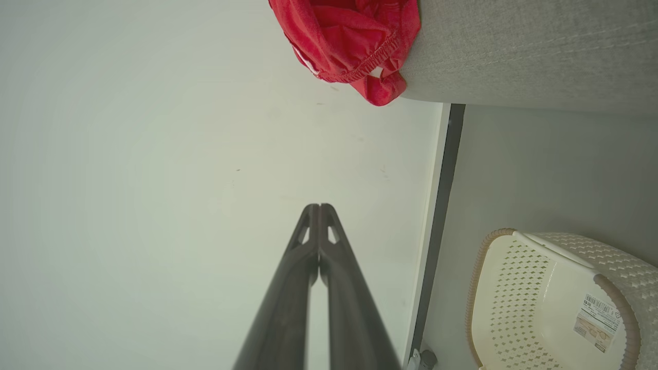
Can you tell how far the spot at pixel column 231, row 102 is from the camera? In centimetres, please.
55.9
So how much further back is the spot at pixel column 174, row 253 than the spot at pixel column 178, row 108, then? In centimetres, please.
15.0
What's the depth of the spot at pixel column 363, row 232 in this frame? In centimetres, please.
75.3
